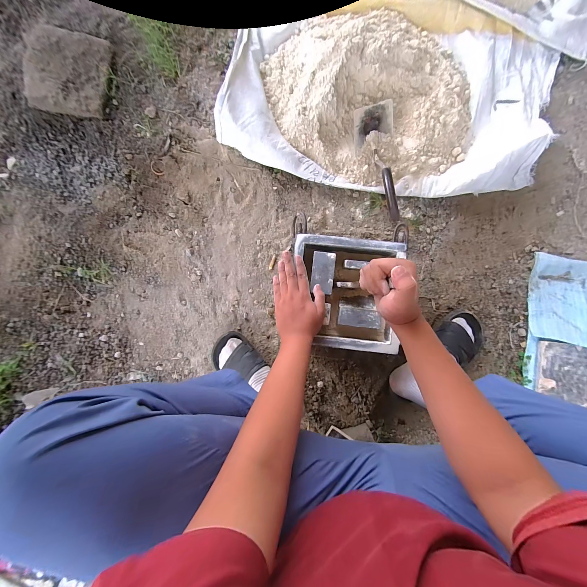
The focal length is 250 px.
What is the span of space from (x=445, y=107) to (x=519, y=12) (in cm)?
35.8

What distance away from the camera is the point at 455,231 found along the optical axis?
67.7cm

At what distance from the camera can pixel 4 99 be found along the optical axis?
695 millimetres

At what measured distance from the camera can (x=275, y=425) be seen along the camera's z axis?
1.041 ft

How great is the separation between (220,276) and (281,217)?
234mm

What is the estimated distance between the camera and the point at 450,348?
589 mm

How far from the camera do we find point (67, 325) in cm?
66.4

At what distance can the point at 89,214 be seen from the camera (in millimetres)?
673

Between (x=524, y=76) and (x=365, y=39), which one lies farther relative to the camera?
(x=524, y=76)

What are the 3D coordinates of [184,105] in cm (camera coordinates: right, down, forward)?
(-30.4, -52.4, 69.1)

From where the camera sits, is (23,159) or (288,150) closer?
(288,150)

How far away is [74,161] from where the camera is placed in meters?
0.70

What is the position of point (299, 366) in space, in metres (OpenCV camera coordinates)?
(0.010, 0.125, 0.424)

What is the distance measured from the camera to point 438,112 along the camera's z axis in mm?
640

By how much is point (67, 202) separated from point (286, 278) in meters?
0.66

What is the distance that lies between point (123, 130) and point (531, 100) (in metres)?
1.09

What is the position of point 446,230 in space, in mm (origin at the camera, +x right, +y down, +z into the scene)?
(417, -171, 676)

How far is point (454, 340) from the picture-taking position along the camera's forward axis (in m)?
0.60

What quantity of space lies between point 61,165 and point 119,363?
588mm

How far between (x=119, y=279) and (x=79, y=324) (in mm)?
159
